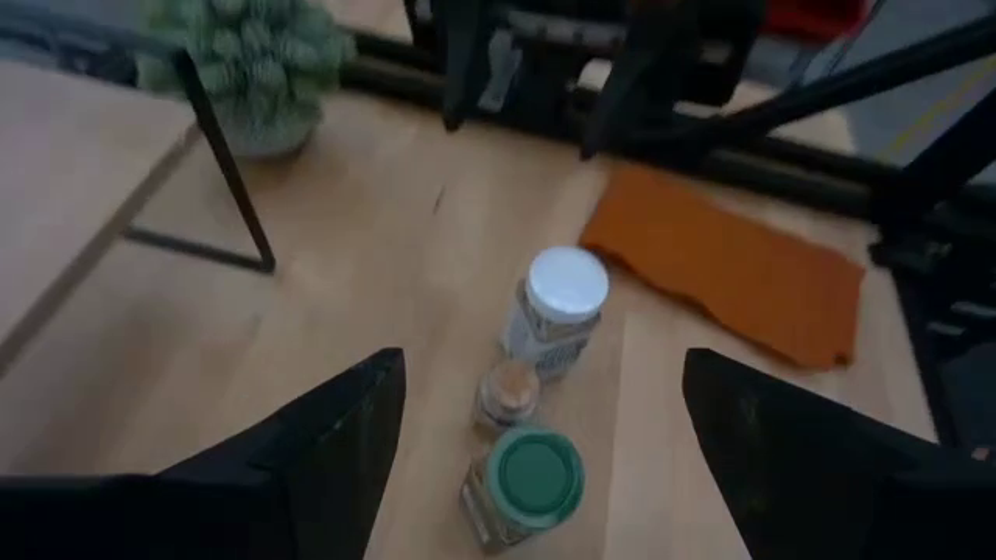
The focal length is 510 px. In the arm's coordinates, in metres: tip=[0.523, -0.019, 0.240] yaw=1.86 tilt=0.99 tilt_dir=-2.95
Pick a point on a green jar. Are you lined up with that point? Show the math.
Green jar: at (523, 483)
Where the gripper would land if lowered vertically: (460, 546)
Error right in the picture: about 0.017 m
Error up in the picture: about 0.009 m
Picture right, in the arm's axes = (cos(yaw), sin(yaw)) = (cos(1.86), sin(1.86)) = (-0.285, 0.958)
Picture up, in the arm's axes = (-sin(yaw), cos(yaw)) = (-0.958, -0.285)
Move = error right * picture right + error up * picture up = 0.017 * (-0.285, 0.958) + 0.009 * (-0.958, -0.285) = (-0.013, 0.014) m
New position = tip + move = (0.523, -0.019) + (-0.013, 0.014) = (0.510, -0.005) m
Length of the move = sqrt((-0.013)^2 + 0.014^2) = 0.019 m
Lined up (within 0.02 m)? 0.019 < 0.02, so yes
